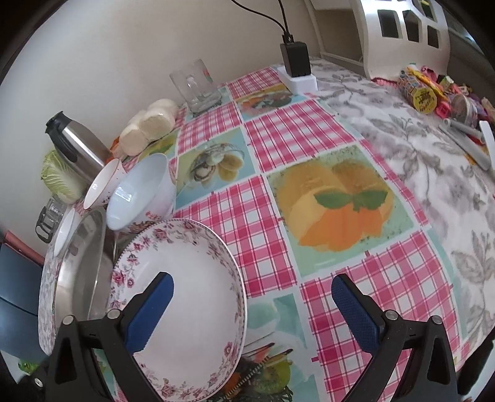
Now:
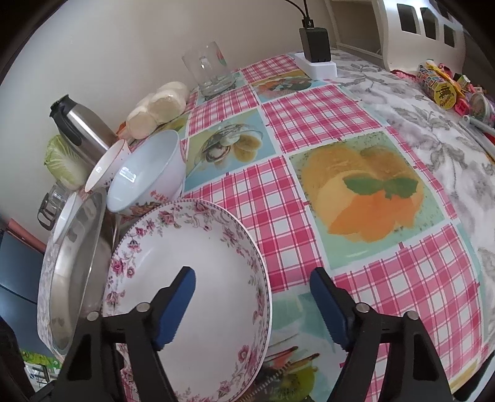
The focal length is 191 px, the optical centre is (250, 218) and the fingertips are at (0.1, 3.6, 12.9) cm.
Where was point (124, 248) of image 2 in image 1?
[124, 261]
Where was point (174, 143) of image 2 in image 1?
[163, 167]
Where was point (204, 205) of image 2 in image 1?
[192, 224]
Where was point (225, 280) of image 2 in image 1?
[211, 287]
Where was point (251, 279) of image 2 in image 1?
[232, 286]
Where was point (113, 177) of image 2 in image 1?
[110, 195]
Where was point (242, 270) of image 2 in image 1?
[225, 279]
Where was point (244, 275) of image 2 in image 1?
[227, 283]
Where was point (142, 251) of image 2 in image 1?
[140, 264]
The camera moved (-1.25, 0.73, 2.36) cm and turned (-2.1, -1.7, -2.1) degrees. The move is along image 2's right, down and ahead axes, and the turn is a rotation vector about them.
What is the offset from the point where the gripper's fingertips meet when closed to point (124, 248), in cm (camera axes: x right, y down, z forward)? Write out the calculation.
Same point in image 1: (124, 261)
Lens distortion: too large to triangulate
Depth ≈ 16.7 cm
Right of the camera ≈ -13.2 cm
Down from the camera ≈ 3.2 cm
Offset = (right, down, depth) - fingertips = (-13.2, 3.2, 16.7) - (0.1, 3.6, 12.9) = (-13.3, -0.4, 3.8) cm
Between the fingers? no
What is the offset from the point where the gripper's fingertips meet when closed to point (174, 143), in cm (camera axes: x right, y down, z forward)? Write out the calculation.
Same point in image 1: (163, 167)
Lens distortion: too large to triangulate
Depth ≈ 19.2 cm
Right of the camera ≈ -8.7 cm
Down from the camera ≈ -8.5 cm
Offset = (right, down, depth) - fingertips = (-8.7, -8.5, 19.2) - (0.1, 3.6, 12.9) = (-8.8, -12.1, 6.3) cm
Between the fingers? no
